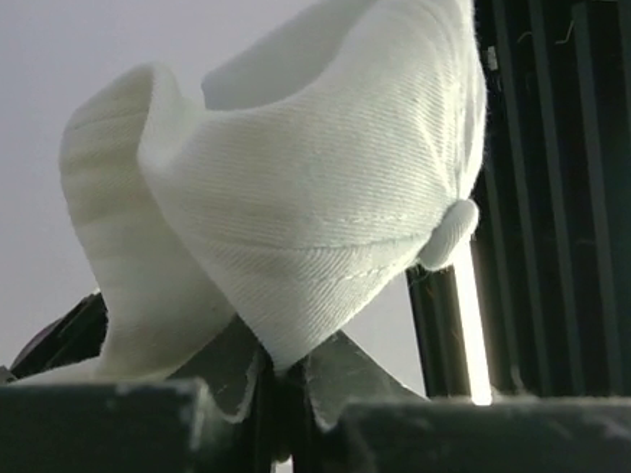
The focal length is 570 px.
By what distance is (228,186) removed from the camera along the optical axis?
90 mm

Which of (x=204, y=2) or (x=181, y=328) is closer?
(x=181, y=328)

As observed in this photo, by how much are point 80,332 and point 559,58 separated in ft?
6.949

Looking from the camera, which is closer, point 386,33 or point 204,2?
point 386,33

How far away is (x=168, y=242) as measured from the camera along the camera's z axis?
11.6 cm

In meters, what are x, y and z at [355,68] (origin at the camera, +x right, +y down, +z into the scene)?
(0.007, -0.028, 0.093)

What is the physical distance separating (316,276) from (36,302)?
2.231 ft

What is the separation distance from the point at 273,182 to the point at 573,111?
2274mm

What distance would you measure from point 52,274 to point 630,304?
2.065 metres

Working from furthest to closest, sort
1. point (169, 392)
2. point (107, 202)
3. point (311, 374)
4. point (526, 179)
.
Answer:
point (526, 179) > point (107, 202) > point (311, 374) > point (169, 392)

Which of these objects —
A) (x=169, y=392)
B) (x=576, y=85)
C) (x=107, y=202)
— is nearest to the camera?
(x=169, y=392)

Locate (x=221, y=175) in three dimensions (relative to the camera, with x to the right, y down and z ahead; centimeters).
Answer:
(-1.5, -1.0, 9.0)

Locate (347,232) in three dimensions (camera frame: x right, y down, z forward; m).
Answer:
(0.005, -0.001, 0.092)

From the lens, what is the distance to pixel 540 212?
93.96 inches

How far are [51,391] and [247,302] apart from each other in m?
0.061

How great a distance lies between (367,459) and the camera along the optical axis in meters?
0.033

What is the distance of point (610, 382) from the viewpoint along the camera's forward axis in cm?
233.5

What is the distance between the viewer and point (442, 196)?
10.0cm

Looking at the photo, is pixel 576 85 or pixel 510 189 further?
pixel 510 189

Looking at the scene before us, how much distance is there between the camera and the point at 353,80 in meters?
0.092

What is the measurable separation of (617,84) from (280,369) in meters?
2.160

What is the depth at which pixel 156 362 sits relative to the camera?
12.5 cm

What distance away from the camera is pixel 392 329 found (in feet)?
2.981
